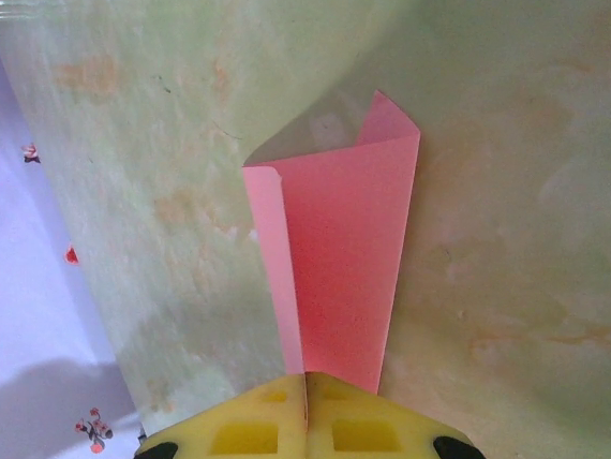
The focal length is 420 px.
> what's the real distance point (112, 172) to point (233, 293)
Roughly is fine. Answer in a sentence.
That's roughly 0.16 m.
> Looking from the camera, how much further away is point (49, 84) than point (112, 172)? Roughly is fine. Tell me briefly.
Close to 0.07 m.
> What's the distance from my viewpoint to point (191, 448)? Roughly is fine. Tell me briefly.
Roughly 0.06 m.
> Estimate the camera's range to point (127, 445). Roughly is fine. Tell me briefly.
0.67 m, roughly.
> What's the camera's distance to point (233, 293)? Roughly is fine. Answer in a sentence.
That's 0.20 m.
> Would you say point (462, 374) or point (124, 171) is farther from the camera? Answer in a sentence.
Point (124, 171) sits farther back.
